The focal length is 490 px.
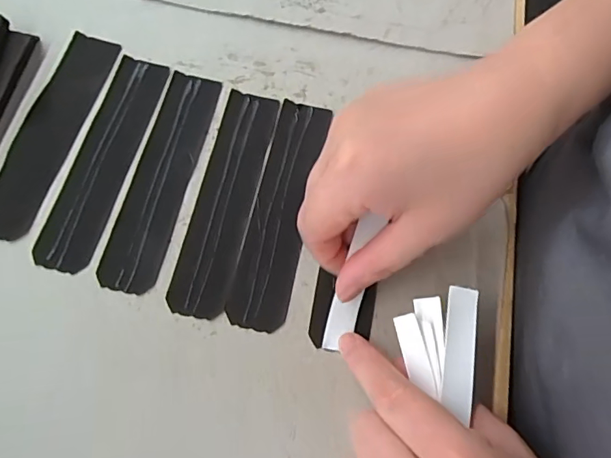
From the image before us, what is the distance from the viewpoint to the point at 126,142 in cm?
29.0

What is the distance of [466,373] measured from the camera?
22.0 cm

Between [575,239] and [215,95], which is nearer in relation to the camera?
[575,239]

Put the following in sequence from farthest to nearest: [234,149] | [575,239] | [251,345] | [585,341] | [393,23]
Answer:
[393,23] > [234,149] > [251,345] > [575,239] > [585,341]

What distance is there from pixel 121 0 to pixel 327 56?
145mm

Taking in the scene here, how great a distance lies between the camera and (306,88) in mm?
310

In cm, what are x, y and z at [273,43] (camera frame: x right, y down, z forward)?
(-2.1, -12.1, 32.2)

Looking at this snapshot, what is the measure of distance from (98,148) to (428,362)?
217 mm

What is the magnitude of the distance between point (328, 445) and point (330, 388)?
27 mm

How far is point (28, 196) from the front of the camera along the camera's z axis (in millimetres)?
275

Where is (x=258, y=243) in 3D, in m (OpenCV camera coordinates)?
(-0.026, 0.008, 0.272)

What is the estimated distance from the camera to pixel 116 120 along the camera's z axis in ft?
0.97

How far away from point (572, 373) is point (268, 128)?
0.20 metres

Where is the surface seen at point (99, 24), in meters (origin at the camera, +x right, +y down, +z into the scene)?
(-0.134, -0.134, 0.320)

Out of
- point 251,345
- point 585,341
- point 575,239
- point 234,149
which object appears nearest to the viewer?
point 585,341

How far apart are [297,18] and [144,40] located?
10.1cm

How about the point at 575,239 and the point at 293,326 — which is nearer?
the point at 575,239

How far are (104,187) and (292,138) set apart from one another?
0.370 feet

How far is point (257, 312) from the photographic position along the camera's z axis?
25.9 centimetres

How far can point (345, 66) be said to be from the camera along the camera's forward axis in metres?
0.32

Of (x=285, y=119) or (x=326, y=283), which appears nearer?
(x=326, y=283)

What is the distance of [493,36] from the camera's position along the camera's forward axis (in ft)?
1.06

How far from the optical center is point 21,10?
0.32m
